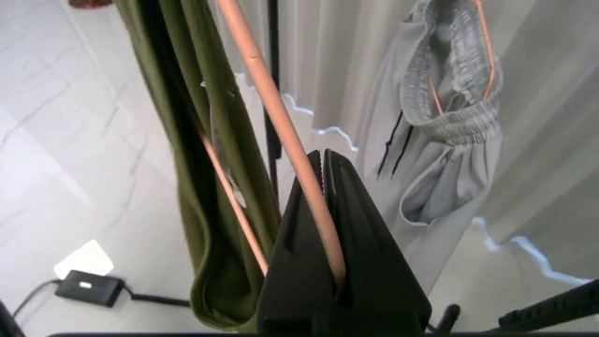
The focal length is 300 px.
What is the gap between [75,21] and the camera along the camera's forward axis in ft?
7.476

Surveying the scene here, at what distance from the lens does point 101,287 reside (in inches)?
42.78

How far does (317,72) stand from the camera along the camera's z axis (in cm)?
141.8

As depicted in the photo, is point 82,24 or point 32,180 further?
point 82,24

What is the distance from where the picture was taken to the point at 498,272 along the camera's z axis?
1.214m

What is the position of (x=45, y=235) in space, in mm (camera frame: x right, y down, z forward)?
(-1046, 280, 1228)

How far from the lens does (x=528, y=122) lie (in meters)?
0.909

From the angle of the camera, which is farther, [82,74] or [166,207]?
[82,74]

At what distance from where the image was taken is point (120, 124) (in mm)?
1642

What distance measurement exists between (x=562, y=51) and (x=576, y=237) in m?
0.688

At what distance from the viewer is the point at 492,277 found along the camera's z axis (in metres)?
1.199

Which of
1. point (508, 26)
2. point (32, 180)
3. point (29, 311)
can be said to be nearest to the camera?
point (508, 26)

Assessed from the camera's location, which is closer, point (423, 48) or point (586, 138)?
point (423, 48)

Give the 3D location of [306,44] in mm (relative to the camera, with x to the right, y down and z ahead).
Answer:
(40, -586, 1429)

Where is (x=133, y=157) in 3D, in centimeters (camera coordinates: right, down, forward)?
(-82.7, -5.1, 150.6)

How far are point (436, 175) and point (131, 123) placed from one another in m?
1.681

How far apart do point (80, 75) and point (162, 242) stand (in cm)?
137.3

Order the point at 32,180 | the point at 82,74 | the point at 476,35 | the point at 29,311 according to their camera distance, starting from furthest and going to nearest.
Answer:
the point at 82,74, the point at 32,180, the point at 29,311, the point at 476,35

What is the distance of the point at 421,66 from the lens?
45.7cm

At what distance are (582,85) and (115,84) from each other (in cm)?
217.3

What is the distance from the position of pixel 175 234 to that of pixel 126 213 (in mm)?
251

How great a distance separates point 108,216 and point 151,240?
237 millimetres

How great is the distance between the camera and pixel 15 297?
107.7 centimetres
